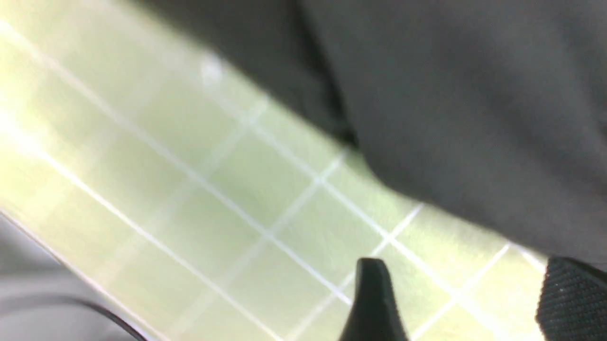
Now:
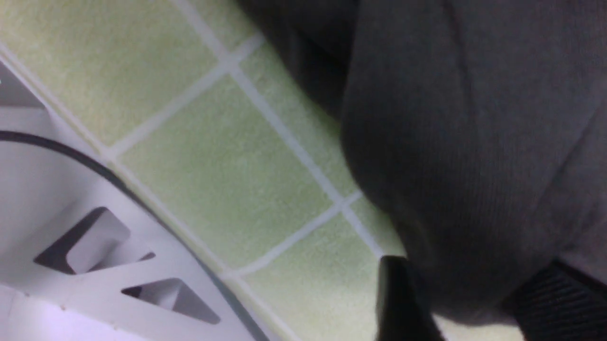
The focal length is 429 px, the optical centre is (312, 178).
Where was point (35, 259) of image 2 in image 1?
out of view
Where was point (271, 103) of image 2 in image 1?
[164, 243]
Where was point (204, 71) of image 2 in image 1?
[130, 236]
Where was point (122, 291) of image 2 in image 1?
out of view
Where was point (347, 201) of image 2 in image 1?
[217, 284]
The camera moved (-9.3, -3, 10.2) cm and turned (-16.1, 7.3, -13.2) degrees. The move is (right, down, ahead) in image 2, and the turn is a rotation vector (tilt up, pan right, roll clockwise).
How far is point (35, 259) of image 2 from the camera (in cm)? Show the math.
In image 1: out of view, so can't triangulate
Depth ~ 25.2 cm
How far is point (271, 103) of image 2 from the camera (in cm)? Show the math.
In image 1: (164, 243)
Lens distortion: small
Without the rotation = (164, 243) rotated by (16.1, -7.3, 13.2) degrees = (101, 78)
Parallax in x = 101 - 271 = -170 px
Pixels from centre = 101 - 312 = -211 px
Depth = (focal length * move right - pixels from centre * move ahead) / parallax = (429 * (-9.3) - (-211) * 10.2) / (-170) = (-3989.7 - (-2152.2)) / (-170) = -1837.5 / (-170) = 10.8 cm
